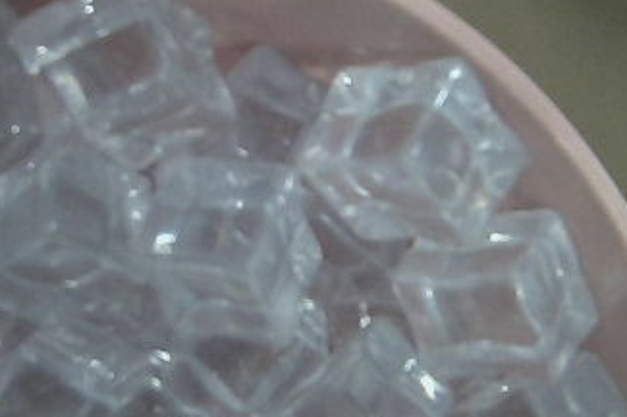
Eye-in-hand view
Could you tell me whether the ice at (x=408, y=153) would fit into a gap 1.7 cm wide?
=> no
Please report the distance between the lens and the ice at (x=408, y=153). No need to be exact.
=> around 13 cm
